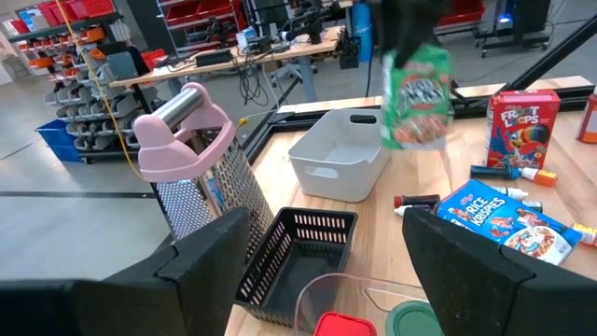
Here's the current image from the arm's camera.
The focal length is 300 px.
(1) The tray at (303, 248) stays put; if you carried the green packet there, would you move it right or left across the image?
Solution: left
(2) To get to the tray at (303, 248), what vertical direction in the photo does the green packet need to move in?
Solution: down
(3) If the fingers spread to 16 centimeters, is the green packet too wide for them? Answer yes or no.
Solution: No.
